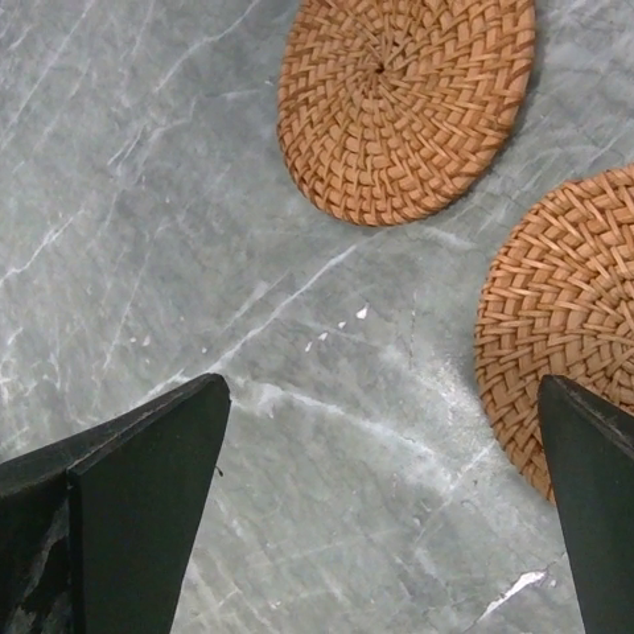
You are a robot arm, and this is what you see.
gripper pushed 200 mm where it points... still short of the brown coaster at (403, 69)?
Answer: No
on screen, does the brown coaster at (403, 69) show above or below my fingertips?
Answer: Above
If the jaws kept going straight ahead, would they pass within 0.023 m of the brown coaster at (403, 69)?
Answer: No
